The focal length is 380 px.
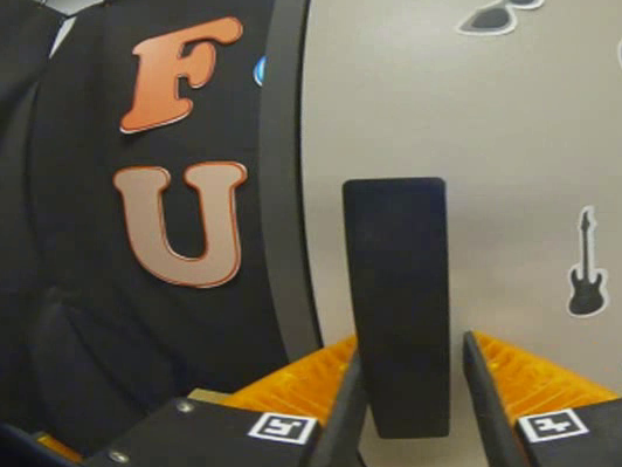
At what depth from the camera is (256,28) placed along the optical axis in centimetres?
67.2

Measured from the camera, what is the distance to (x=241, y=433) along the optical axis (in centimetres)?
7.5

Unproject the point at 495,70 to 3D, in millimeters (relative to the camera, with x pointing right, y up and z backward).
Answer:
(82, 86, -142)

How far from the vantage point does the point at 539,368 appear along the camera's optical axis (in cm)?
9.9

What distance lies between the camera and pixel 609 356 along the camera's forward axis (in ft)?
0.433

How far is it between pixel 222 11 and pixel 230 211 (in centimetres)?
50.3

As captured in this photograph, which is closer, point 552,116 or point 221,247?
point 552,116

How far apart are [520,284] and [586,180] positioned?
63 mm

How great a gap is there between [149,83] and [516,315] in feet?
2.724

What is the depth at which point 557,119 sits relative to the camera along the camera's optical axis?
0.134 meters

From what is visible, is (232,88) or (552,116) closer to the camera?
(552,116)

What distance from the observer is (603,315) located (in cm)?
13.1

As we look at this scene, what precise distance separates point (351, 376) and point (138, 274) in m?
0.716

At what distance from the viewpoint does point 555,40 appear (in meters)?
0.131

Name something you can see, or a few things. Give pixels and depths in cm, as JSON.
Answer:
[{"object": "closed cabinet door", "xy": [552, 150], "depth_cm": 13.5}]

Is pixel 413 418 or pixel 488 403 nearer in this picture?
pixel 488 403

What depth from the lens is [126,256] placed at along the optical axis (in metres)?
0.723

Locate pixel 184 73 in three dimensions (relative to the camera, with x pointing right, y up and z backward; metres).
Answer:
(-0.287, 0.358, -0.684)
